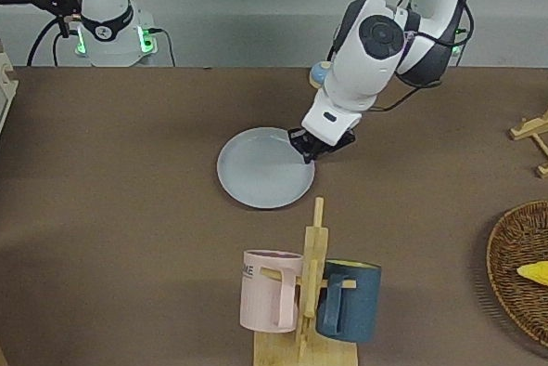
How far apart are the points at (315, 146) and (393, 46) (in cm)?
27.8
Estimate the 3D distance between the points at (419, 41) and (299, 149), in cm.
28.8
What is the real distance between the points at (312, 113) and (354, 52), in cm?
13.0
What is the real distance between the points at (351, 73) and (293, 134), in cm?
21.4
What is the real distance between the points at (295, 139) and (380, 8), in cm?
27.1
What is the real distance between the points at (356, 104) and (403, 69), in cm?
9.8
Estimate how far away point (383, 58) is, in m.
0.798
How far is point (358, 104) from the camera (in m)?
0.882
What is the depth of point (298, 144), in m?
1.019
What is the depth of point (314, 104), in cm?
90.3
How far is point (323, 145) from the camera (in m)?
1.040
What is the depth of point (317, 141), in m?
1.010
